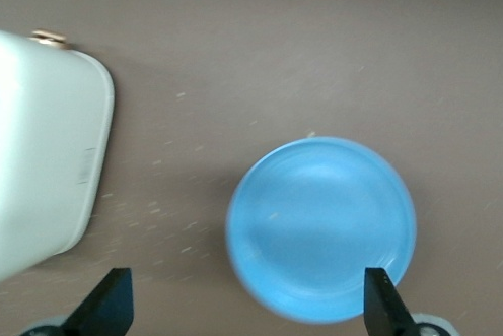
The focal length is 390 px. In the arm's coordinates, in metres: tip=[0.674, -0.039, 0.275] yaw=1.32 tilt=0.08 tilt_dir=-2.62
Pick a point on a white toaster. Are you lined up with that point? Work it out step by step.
White toaster: pixel (30, 103)
Going straight down, the gripper lands at: (278, 175)
Gap right in the picture ≈ -0.189 m
Gap up in the picture ≈ 0.081 m
Picture right, in the arm's axes = (cos(yaw), sin(yaw)) = (cos(1.32), sin(1.32)) = (0.248, 0.969)
Picture up, in the arm's axes = (-sin(yaw), cos(yaw)) = (-0.969, 0.248)
Move = gap right * picture right + gap up * picture up = -0.189 * (0.248, 0.969) + 0.081 * (-0.969, 0.248) = (-0.125, -0.163) m
New position = tip + move = (0.674, -0.039) + (-0.125, -0.163) = (0.549, -0.202) m
Distance to move = sqrt((-0.125)^2 + (-0.163)^2) = 0.205 m
Lined up (within 0.02 m)? 0.205 >= 0.02, so no
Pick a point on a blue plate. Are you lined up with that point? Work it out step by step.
Blue plate: pixel (321, 211)
Going straight down, the gripper lands at: (278, 175)
Gap right in the picture ≈ 0.047 m
Gap up in the picture ≈ -0.042 m
Picture right, in the arm's axes = (cos(yaw), sin(yaw)) = (cos(1.32), sin(1.32)) = (0.248, 0.969)
Picture up, in the arm's axes = (-sin(yaw), cos(yaw)) = (-0.969, 0.248)
Move = gap right * picture right + gap up * picture up = 0.047 * (0.248, 0.969) + (-0.042) * (-0.969, 0.248) = (0.052, 0.035) m
New position = tip + move = (0.674, -0.039) + (0.052, 0.035) = (0.726, -0.004) m
Distance to move = sqrt(0.052^2 + 0.035^2) = 0.063 m
Lined up (within 0.02 m)? 0.063 >= 0.02, so no
